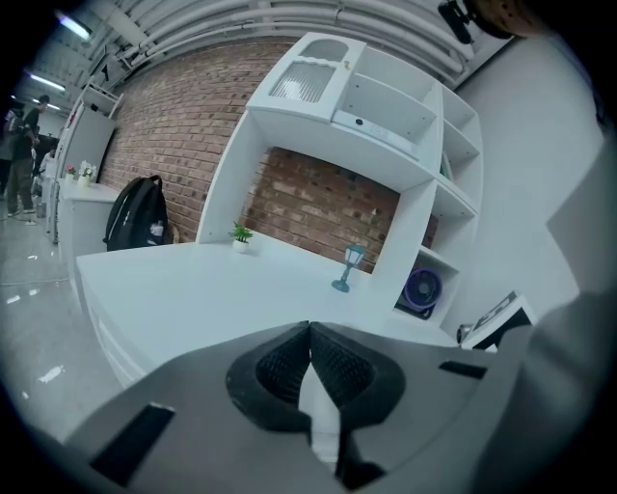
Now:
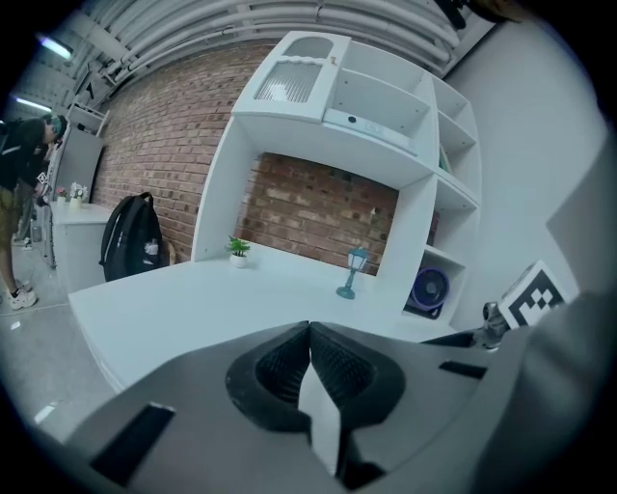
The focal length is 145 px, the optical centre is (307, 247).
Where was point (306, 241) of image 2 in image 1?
[307, 235]
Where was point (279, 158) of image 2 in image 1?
[287, 153]
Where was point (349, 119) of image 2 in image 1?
[356, 121]
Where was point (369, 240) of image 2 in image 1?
[368, 239]
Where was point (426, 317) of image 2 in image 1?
[417, 317]
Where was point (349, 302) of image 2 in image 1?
[344, 295]
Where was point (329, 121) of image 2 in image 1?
[337, 121]
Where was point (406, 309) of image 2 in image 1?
[397, 307]
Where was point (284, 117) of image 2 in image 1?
[296, 115]
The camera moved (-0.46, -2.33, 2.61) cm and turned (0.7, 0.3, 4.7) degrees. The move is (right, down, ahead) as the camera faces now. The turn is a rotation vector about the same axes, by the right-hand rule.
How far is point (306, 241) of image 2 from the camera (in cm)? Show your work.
Match in image 1: (307, 235)
Lens distortion: small
Without the rotation = (307, 235) rotated by (-0.7, -0.3, -4.7) degrees = (305, 237)
Shift in y = 237 - 241 = -4 px, too small to triangulate
Depth ≈ 71.4 cm
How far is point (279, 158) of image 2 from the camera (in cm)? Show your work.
Match in image 1: (287, 153)
Lens distortion: too large to triangulate
Depth ≈ 66.9 cm
